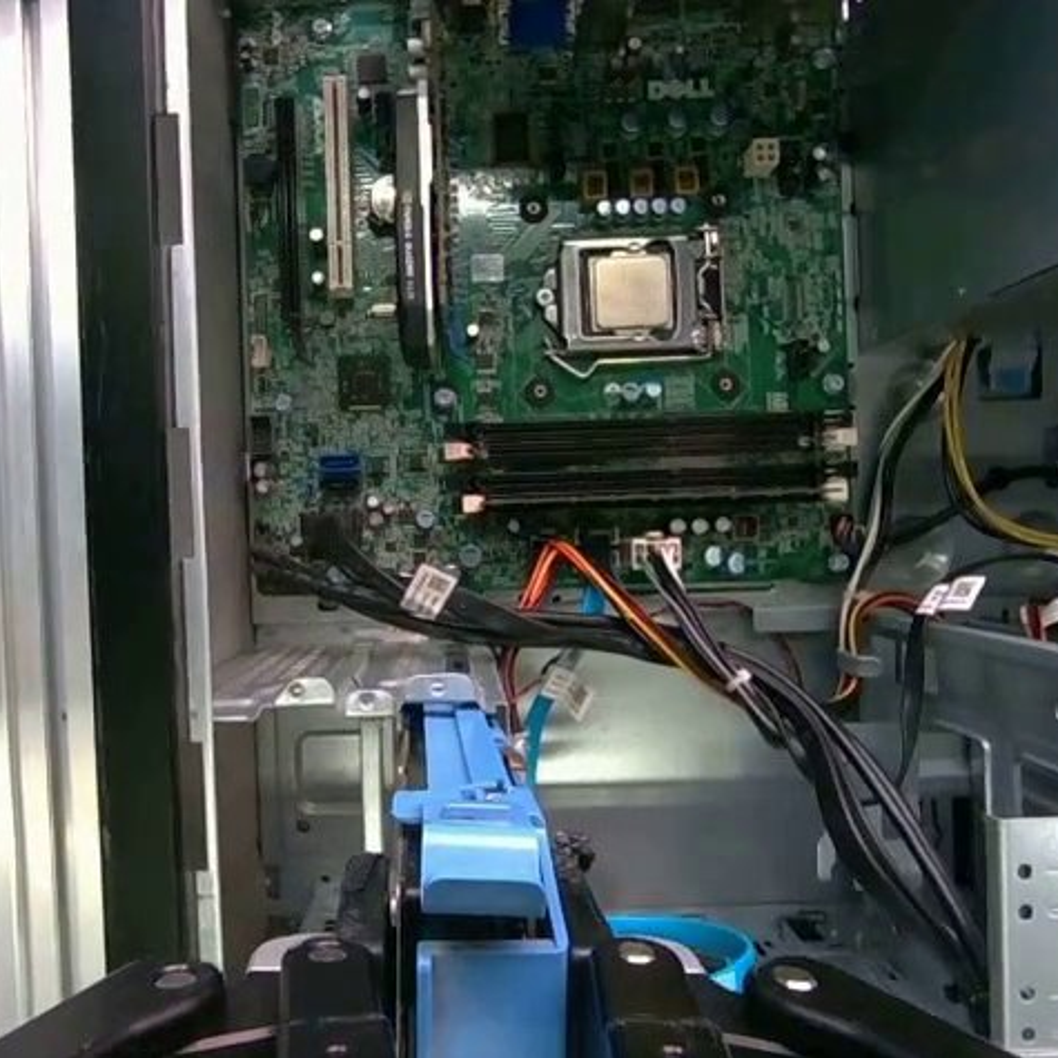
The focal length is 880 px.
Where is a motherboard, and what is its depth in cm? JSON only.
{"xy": [544, 223], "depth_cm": 35.6}
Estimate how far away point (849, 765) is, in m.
0.285
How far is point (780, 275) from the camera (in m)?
0.353
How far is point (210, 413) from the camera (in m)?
0.307
